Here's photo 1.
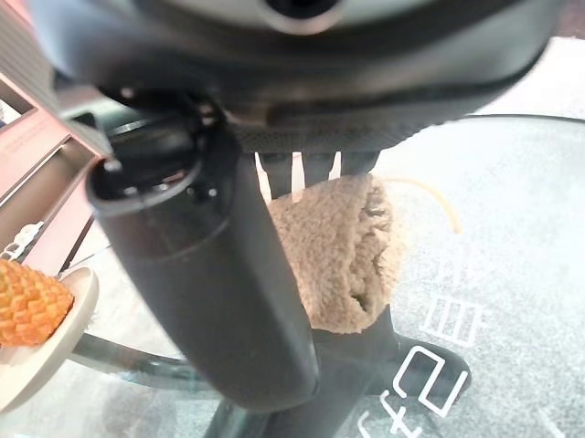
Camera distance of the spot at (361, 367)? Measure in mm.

139

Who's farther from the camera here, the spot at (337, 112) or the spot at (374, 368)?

spot at (374, 368)

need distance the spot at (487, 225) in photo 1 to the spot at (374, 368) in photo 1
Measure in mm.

102

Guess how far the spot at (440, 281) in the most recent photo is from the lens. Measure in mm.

152

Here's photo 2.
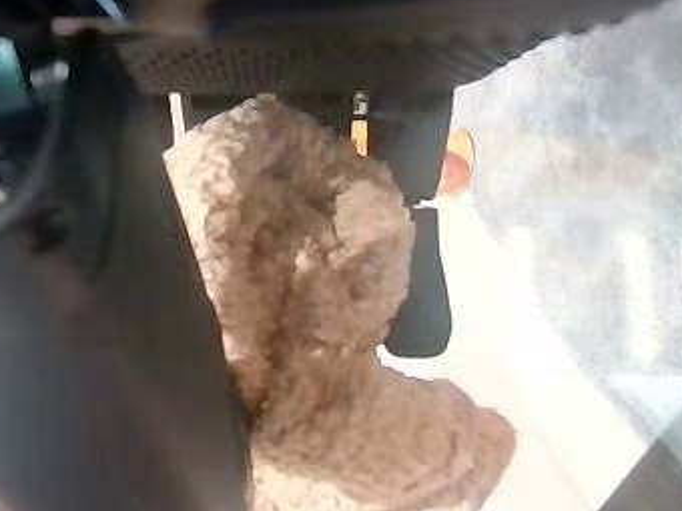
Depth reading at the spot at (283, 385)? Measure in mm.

97

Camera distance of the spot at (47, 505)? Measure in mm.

70

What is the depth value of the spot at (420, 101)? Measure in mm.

112

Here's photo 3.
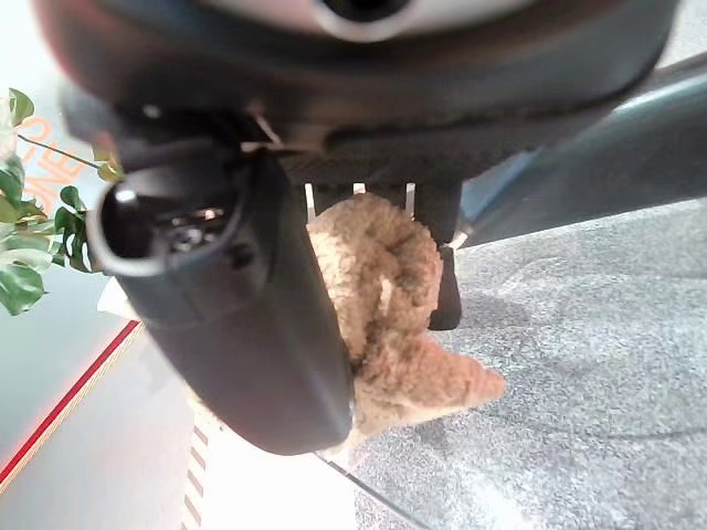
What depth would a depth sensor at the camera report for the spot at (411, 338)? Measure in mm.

94

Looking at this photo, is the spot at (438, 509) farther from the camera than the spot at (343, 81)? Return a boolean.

True

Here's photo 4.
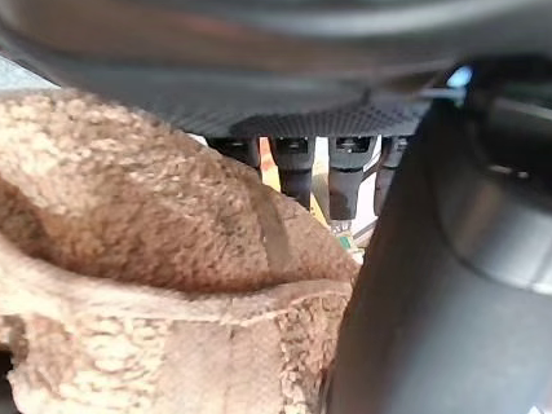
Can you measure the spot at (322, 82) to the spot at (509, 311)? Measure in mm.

46

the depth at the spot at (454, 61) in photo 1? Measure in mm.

44

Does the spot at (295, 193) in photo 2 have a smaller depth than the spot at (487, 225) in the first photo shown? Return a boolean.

True

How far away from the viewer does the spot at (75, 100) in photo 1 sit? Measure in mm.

48

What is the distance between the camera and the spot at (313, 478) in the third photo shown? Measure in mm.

598

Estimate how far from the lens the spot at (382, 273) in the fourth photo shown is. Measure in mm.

71

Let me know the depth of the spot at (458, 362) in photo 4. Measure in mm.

64

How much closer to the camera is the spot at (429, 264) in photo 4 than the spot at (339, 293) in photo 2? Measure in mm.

35

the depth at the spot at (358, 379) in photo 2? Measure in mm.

101

